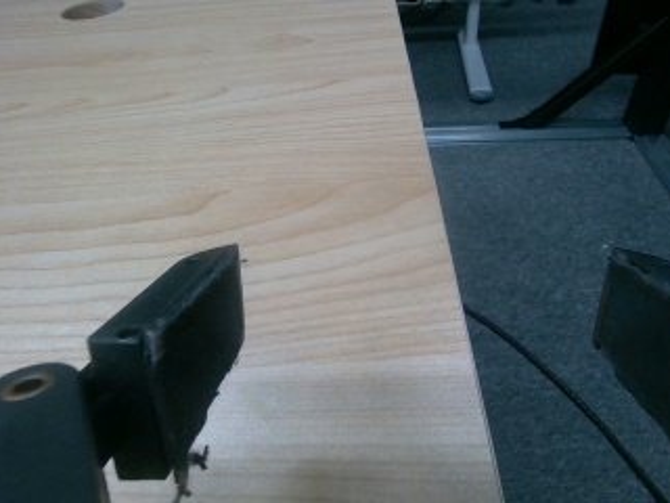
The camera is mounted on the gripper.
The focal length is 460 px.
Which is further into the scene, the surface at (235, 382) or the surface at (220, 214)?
The surface at (220, 214).
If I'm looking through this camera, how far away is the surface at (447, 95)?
1373 millimetres.
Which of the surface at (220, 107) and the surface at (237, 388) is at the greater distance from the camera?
The surface at (220, 107).
